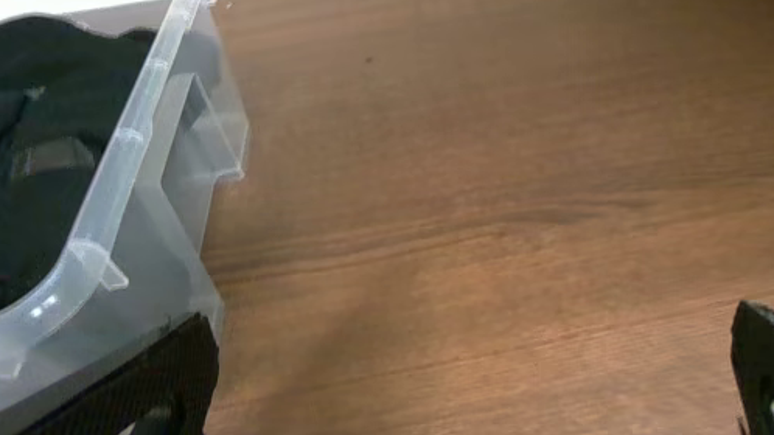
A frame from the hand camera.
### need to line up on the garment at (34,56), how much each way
23.3 centimeters left / 0.6 centimeters up

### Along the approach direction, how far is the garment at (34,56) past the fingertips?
about 20.0 centimeters

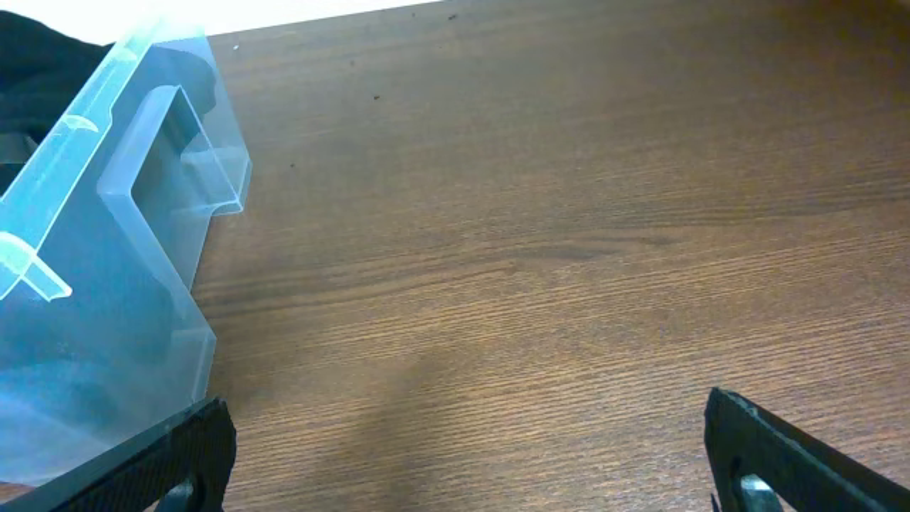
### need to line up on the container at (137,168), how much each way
13.5 centimeters left / 2.3 centimeters up

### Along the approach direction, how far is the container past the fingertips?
about 12.1 centimeters

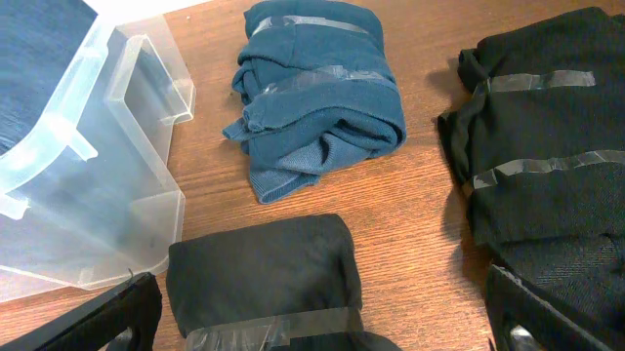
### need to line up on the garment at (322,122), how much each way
0.8 centimeters right / 1.2 centimeters up

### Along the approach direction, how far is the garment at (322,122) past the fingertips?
about 14.6 centimeters

